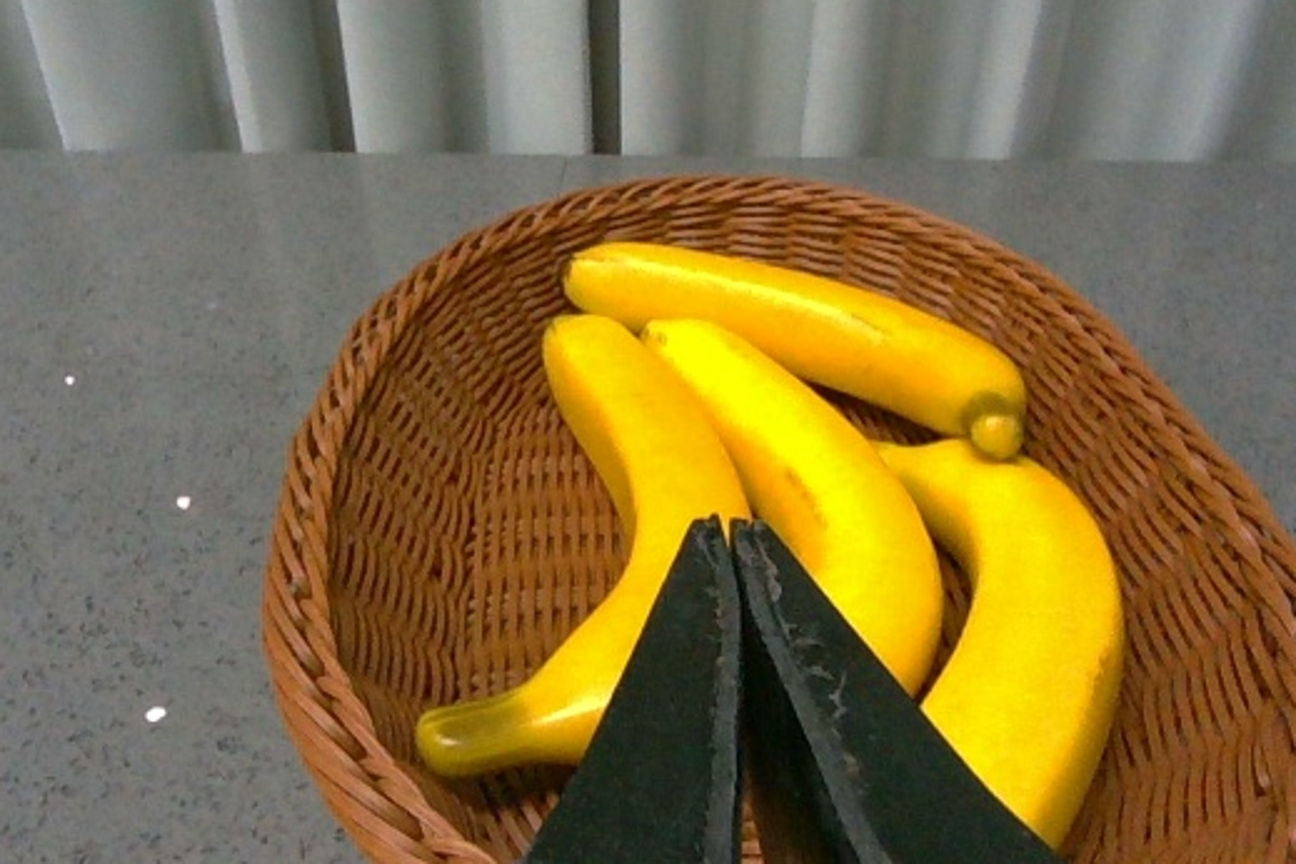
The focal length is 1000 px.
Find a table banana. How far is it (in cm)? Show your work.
Pixel: (857, 343)
Edges: (586, 250), (1025, 407)
Span in the image = √((1025 - 586)² + (407 - 250)²) = 466 px
Real span ≈ 17.7 cm
Distance = focal length × real span / span in the image = 1000 × 17.7 / 466 = 38.0 cm
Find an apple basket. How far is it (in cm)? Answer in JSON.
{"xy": [448, 543], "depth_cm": 31.7}
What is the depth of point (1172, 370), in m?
0.434
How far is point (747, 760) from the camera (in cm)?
8.7
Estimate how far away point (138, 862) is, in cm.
24.8
